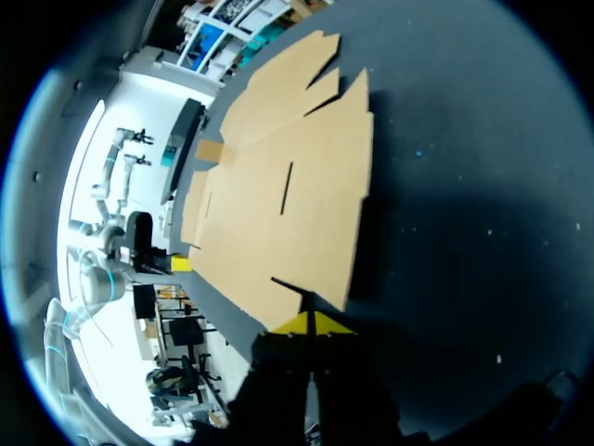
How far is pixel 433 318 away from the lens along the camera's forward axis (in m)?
0.069

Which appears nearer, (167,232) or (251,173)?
(251,173)

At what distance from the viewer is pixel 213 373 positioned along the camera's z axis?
201.7 cm

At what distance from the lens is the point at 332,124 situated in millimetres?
118

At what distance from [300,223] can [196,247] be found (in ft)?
0.795

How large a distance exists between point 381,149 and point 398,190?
2.8 cm

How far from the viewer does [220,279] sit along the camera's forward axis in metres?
0.204

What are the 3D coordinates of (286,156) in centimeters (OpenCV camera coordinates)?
(-2.0, -6.8, 15.1)

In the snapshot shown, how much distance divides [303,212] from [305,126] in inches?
2.96

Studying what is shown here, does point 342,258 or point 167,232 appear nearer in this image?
point 342,258

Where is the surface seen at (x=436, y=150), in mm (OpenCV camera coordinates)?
(64, -45, 76)

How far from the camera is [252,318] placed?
15.9cm

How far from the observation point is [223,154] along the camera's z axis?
0.266 m

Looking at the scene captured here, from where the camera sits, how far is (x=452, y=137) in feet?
0.229

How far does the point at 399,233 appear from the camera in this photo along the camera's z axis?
0.286 feet

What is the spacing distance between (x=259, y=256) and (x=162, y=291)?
2728 mm

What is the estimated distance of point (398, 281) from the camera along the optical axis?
84mm

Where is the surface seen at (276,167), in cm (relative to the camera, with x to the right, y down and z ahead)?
(-3.0, -6.1, 15.9)

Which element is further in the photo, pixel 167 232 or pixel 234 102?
pixel 167 232

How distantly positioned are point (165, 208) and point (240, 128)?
2759 mm

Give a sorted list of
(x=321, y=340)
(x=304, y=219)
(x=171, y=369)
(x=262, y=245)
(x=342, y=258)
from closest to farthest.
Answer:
(x=321, y=340) < (x=342, y=258) < (x=304, y=219) < (x=262, y=245) < (x=171, y=369)

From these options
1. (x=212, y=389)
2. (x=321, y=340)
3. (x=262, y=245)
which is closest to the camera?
(x=321, y=340)

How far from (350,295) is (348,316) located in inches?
0.46
